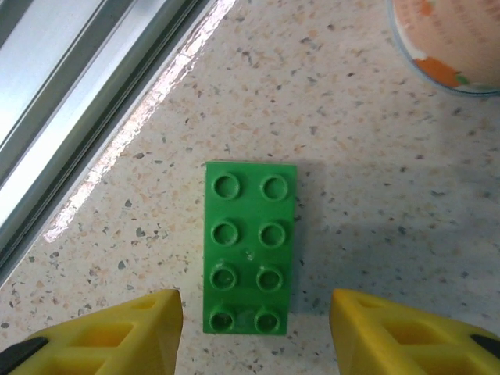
Checking: how far is the metal rail at column 70, row 86 from my camera right now? Answer in a sentence. -> In this image, the depth of the metal rail at column 70, row 86 is roughly 11.6 centimeters.
Would you say the metal rail at column 70, row 86 is left or right of the gripper? Answer in a sentence. -> The side of the gripper that the metal rail at column 70, row 86 is on is the left.
Distance the end effector must still advance to draw level with the green lego at column 250, row 246? Answer in a sentence. -> Depth-wise, along the approach, the green lego at column 250, row 246 lies in front of the fingers by 1.9 centimeters.
Please give the horizontal and the vertical move that line up the jaws with the green lego at column 250, row 246. Answer in a sentence. -> Pointing the fingers straight at the green lego at column 250, row 246 calls for a shift of 0.2 centimeters left and 0.7 centimeters up.
Which direction, up or down in its own view, must the hand go to point right at the metal rail at column 70, row 86? Answer in a sentence. -> In the gripper's camera frame, the direction toward the metal rail at column 70, row 86 is up.
